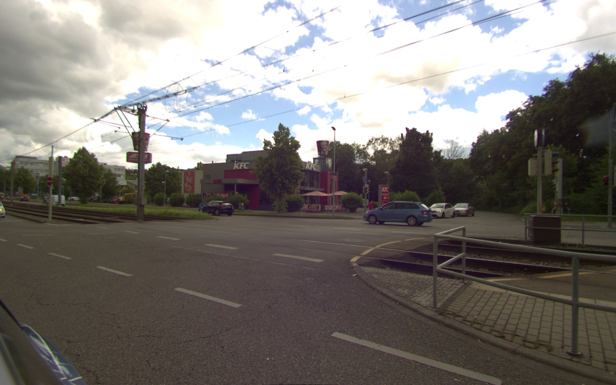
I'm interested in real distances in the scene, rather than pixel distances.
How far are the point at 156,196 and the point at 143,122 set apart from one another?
5049cm

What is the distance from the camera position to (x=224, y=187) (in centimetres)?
5604

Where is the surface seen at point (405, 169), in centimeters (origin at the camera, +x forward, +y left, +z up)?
(5544, -1770, 363)

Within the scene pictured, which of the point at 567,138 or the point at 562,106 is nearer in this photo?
the point at 562,106

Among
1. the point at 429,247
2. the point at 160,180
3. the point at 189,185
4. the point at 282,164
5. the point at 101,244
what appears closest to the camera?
the point at 429,247

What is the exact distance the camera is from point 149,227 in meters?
16.5

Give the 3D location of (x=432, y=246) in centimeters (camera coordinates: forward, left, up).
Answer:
(976, -396, -163)

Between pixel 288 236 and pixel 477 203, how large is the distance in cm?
5680

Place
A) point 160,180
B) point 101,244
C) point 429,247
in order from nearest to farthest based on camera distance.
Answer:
point 429,247 → point 101,244 → point 160,180

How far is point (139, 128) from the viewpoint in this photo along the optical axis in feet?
69.9

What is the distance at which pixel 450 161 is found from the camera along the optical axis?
7021 cm

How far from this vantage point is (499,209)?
51235mm

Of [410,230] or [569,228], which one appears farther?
[410,230]

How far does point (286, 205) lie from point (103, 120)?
18314 mm

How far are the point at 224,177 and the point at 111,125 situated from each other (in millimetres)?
36894

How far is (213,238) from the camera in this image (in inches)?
456

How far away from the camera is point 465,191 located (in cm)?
6405

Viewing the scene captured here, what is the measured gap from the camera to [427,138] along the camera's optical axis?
173 feet

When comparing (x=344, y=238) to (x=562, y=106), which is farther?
(x=562, y=106)

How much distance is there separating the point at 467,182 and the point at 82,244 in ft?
216

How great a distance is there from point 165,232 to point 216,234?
8.97ft

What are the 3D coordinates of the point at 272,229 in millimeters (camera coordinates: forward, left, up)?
(15674, 1509, -1802)

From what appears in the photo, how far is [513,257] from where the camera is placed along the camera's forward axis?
8594 millimetres
